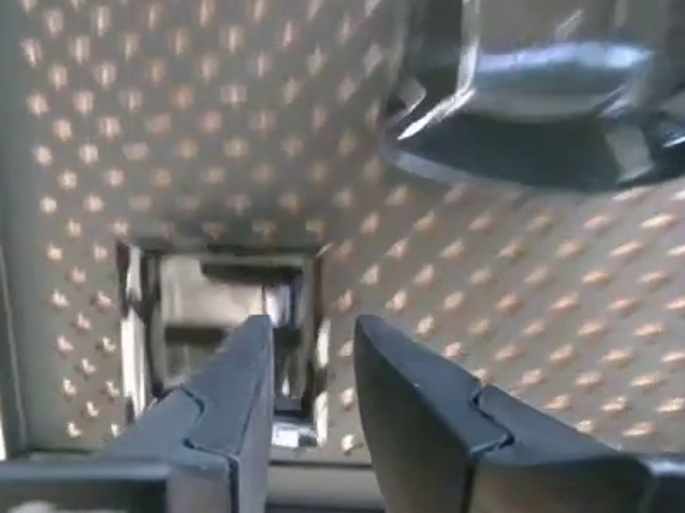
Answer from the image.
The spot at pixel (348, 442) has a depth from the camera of 7.3 inches.
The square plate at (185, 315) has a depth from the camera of 7.0 inches.
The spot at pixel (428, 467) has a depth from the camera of 3.0 inches.
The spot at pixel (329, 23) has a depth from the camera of 6.3 inches.
